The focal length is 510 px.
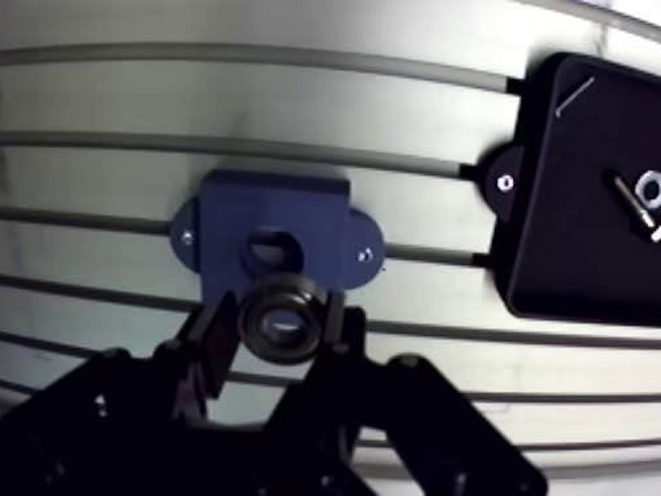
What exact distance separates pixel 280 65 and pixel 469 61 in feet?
0.311

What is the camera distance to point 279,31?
23.5 centimetres

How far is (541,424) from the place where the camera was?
1.081ft

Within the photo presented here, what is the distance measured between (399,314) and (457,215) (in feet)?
0.226

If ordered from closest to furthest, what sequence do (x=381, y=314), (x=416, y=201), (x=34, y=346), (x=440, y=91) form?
(x=440, y=91) < (x=416, y=201) < (x=381, y=314) < (x=34, y=346)

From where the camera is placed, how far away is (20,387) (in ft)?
1.130

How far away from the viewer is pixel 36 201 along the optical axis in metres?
0.277

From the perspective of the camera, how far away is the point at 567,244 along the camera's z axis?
0.886 feet

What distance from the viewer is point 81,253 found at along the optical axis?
0.290 m

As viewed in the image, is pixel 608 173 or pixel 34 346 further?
pixel 34 346

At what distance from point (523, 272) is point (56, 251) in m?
0.289

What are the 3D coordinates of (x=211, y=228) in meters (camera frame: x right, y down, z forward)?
(-0.060, -0.010, 0.253)

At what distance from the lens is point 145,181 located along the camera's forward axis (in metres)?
0.270

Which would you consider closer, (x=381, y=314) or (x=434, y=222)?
(x=434, y=222)

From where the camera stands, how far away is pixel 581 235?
26.7 cm

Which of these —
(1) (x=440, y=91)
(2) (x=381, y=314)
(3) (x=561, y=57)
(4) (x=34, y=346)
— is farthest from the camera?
(4) (x=34, y=346)

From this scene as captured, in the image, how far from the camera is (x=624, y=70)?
0.210 m

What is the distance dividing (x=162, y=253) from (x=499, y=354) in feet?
0.711

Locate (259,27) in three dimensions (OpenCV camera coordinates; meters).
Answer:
(-0.037, -0.110, 0.234)

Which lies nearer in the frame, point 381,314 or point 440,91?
point 440,91

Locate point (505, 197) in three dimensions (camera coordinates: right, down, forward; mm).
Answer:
(92, -27, 254)

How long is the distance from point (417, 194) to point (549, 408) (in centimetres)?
18.8

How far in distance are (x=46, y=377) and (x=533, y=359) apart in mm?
353
